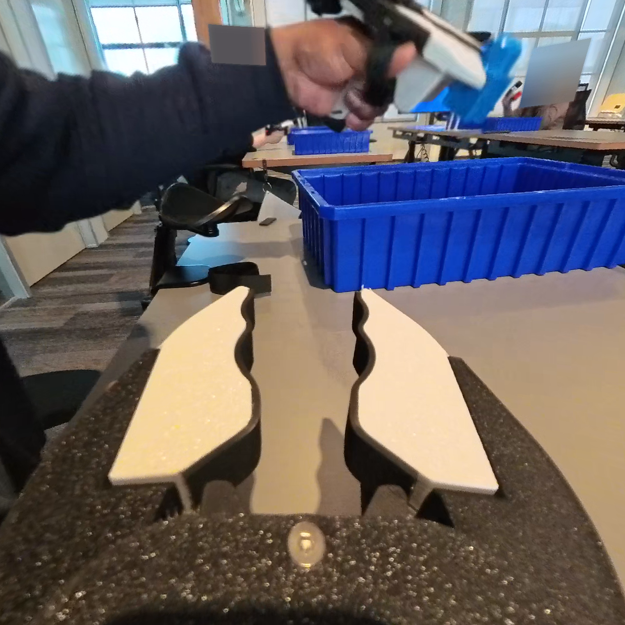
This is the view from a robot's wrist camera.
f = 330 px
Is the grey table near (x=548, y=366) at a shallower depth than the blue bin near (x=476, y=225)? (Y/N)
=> Y
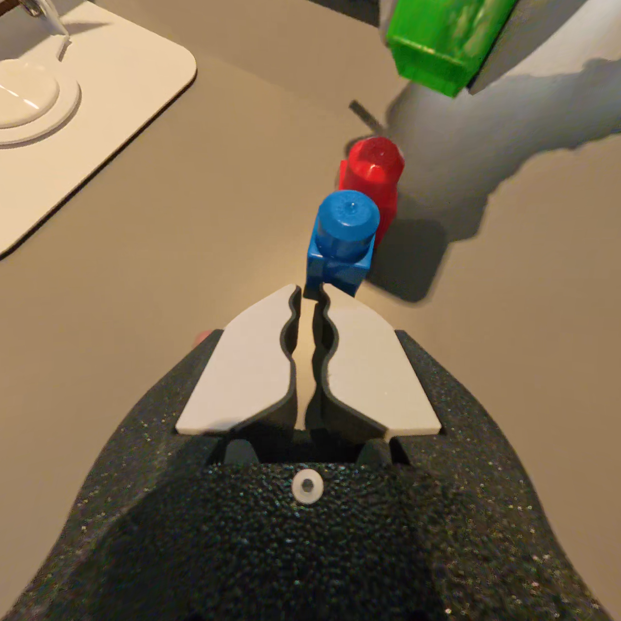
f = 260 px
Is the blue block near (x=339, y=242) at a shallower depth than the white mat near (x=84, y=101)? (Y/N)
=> Y
